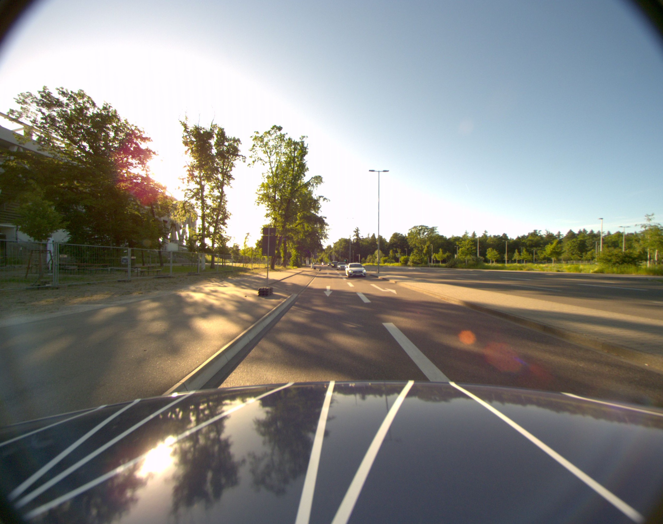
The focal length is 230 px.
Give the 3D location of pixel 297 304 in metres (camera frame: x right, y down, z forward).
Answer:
(-1.44, 1.64, 9.61)

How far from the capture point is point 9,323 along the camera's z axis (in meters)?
5.52

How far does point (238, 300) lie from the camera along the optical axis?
9.40 m

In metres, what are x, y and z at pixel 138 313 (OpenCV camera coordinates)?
(-5.67, 1.43, 6.78)

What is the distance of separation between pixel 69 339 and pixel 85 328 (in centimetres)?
79

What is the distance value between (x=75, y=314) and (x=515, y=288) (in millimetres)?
18009

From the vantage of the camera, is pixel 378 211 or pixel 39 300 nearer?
pixel 39 300

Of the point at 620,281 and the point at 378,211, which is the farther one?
the point at 378,211

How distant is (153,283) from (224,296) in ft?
23.6

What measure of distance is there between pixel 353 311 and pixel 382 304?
1.63m

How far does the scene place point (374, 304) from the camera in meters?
8.93

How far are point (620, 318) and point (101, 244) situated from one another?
128ft

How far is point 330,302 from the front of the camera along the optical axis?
975cm

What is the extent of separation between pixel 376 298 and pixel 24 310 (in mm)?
11563

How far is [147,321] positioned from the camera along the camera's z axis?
599 cm

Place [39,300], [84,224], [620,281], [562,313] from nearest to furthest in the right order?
[562,313] → [39,300] → [620,281] → [84,224]

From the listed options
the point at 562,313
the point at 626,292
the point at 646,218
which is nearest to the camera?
the point at 562,313

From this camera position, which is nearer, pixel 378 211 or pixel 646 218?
pixel 378 211

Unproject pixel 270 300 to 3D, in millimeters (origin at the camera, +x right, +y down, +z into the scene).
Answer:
(-2504, 1460, 9410)

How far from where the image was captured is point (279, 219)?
33.3 m

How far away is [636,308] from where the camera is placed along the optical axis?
7230 millimetres

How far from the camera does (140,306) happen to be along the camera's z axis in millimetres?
7873

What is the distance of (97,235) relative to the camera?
78.4 ft
